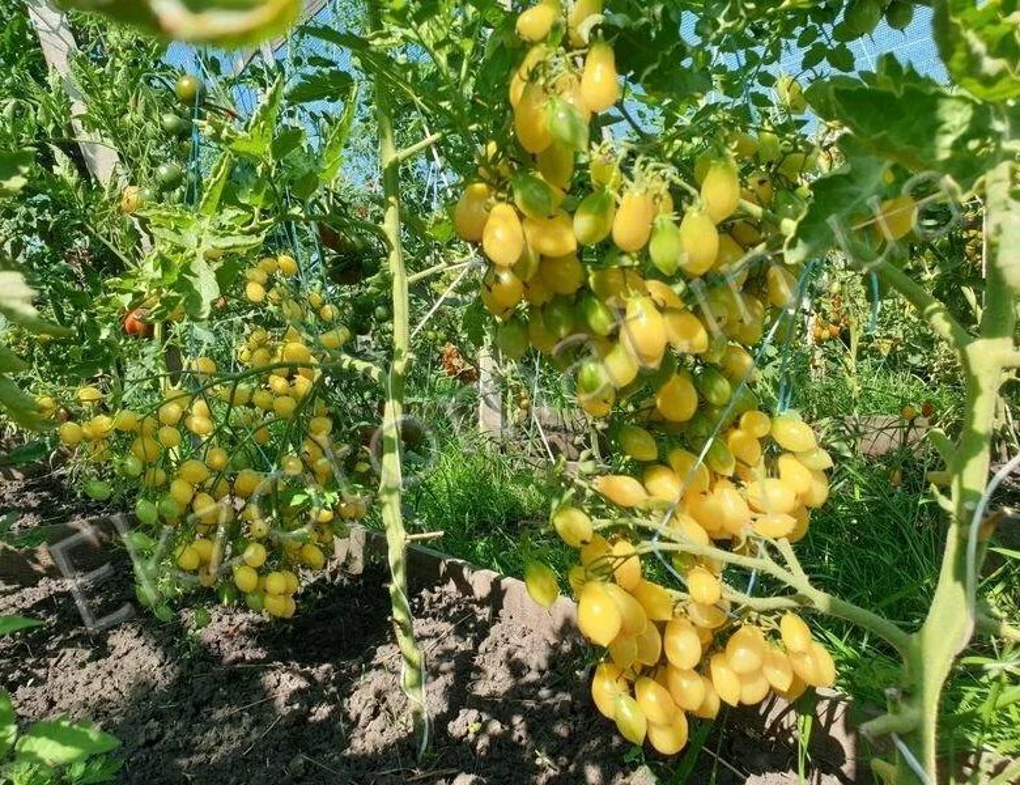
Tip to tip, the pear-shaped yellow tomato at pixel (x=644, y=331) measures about 4.2 centimetres.
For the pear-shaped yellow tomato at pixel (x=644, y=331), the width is 2.7 centimetres.
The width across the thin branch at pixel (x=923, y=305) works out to 1.1 centimetres.
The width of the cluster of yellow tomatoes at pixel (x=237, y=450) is 32.4 centimetres.
